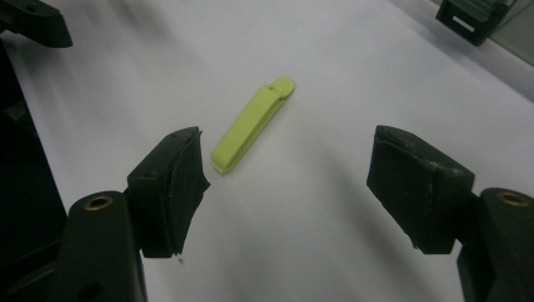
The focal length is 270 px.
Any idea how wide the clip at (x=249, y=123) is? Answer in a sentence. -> A gripper closing on the clip at (x=249, y=123) needs an opening of about 15 millimeters.
